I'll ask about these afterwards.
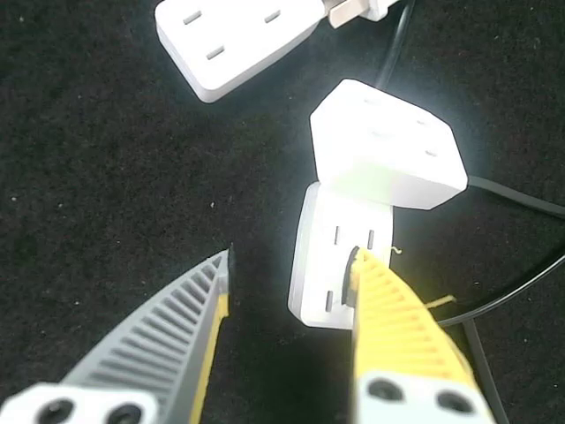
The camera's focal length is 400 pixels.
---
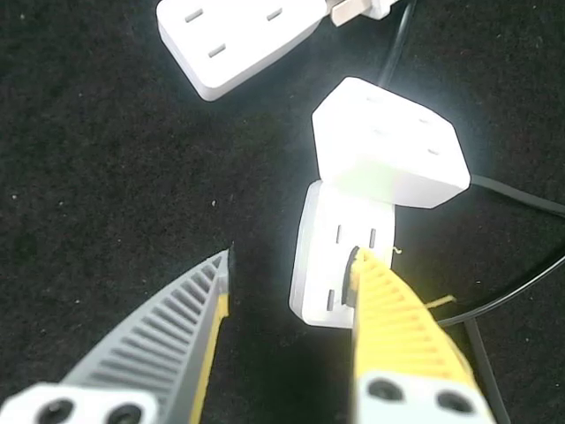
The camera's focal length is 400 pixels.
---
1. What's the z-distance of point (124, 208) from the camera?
The distance between the lens and point (124, 208) is 14.1 cm.
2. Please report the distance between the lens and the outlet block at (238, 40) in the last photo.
From the lens, the outlet block at (238, 40) in the last photo is about 12.7 cm away.
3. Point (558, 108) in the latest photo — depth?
The camera is separated from point (558, 108) in the latest photo by 17.0 cm.
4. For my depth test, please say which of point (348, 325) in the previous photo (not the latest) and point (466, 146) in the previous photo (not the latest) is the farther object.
From the camera's viewpoint, the farther of point (348, 325) in the previous photo (not the latest) and point (466, 146) in the previous photo (not the latest) is point (466, 146) in the previous photo (not the latest).
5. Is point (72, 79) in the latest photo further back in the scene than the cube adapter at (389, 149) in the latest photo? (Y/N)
Y
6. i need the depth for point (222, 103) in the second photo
The distance from the camera to point (222, 103) in the second photo is 14.7 cm.
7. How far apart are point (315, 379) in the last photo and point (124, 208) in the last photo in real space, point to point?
distance from point (315, 379) in the last photo to point (124, 208) in the last photo is roughly 9.5 cm
